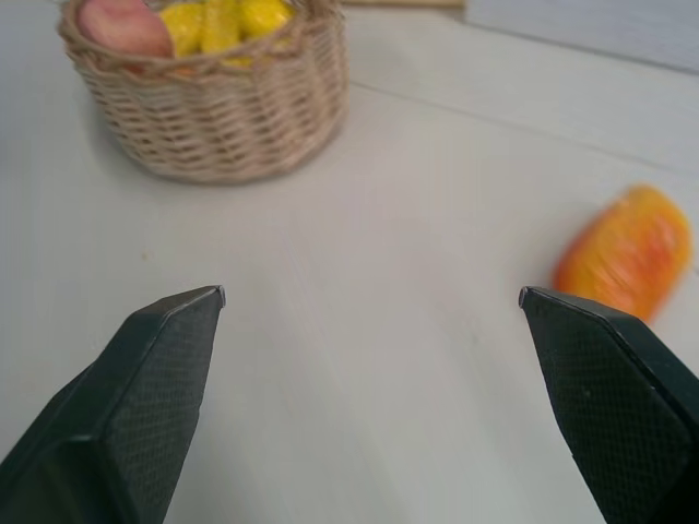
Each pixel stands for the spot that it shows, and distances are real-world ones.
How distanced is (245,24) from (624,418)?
1.134ft

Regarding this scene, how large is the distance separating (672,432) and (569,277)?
0.629 feet

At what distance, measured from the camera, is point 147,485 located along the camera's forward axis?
0.208 feet

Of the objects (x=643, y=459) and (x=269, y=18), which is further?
(x=269, y=18)

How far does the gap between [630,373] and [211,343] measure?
3.12 inches

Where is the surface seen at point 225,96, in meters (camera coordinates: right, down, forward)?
(-0.070, -0.098, 0.255)

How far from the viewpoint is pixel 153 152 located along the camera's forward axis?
29.5 cm

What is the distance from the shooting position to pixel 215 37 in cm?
31.8

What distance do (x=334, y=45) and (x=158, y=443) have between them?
278mm

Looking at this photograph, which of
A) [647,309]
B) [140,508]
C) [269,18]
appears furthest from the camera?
[269,18]

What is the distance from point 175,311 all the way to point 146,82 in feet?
0.710

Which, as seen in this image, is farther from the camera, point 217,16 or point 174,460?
point 217,16

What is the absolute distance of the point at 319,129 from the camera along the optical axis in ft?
1.032

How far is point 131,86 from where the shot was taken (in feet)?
0.815

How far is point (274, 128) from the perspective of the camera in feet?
0.931

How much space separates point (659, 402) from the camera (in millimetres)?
60

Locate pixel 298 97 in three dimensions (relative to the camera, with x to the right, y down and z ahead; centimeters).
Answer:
(-2.9, -10.7, 28.1)

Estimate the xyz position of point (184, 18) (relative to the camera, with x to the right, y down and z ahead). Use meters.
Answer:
(-0.123, -0.189, 0.330)

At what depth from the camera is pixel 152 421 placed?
0.066 m

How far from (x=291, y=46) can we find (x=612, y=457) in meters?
0.255

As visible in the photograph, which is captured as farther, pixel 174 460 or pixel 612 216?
pixel 612 216

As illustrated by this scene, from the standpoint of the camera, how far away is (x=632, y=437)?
0.211ft

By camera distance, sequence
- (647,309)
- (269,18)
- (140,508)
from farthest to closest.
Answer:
(269,18) → (647,309) → (140,508)
